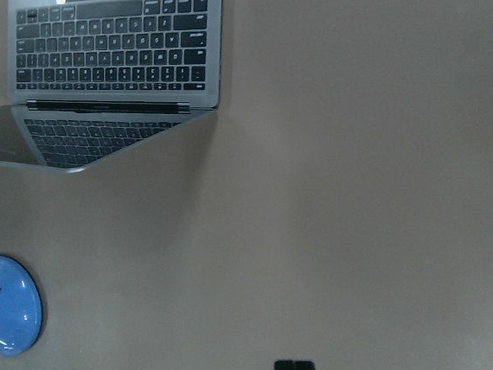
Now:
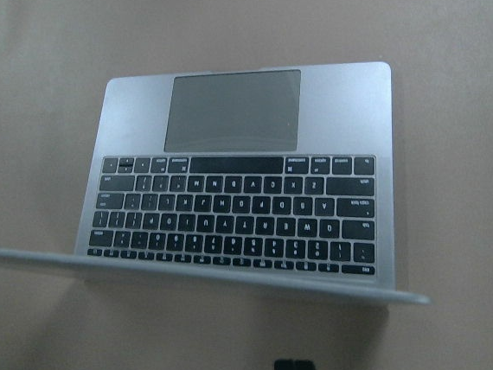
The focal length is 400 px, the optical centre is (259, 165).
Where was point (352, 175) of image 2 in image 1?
[191, 12]
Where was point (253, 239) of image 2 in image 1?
[124, 69]
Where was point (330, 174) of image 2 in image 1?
[176, 12]
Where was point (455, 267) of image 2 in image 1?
[261, 81]
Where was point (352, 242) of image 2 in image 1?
[190, 66]
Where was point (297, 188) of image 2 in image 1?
[153, 26]
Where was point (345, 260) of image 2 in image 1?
[186, 80]
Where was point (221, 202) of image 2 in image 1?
[101, 41]
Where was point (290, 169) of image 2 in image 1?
[147, 10]
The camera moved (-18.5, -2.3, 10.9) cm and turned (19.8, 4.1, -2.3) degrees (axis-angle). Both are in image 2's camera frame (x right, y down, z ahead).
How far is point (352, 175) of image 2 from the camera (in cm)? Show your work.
In image 1: (191, 12)
Lens distortion: small
With the camera's turn undone = (191, 12) rotated by (-19.8, -4.1, 2.3) degrees = (170, 153)
Parallax in x = 170 - 352 = -182 px
Pixels from centre = 170 - 259 = -89 px
Depth = (focal length × move right - pixels from centre × move ahead) / parallax = (400 × (-18.5) - (-89) × 10.9) / (-182) = (-7400 - (-970.1)) / (-182) = -6429.9 / (-182) = 35.3 cm
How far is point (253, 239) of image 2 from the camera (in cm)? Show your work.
In image 1: (124, 69)
Lens distortion: small
With the camera's turn undone = (124, 69) rotated by (-19.8, -4.1, 2.3) degrees = (96, 203)
Parallax in x = 96 - 253 = -157 px
Pixels from centre = 96 - 259 = -163 px
Depth = (focal length × move right - pixels from centre × move ahead) / parallax = (400 × (-18.5) - (-163) × 10.9) / (-157) = (-7400 - (-1776.7)) / (-157) = -5623.3 / (-157) = 35.8 cm
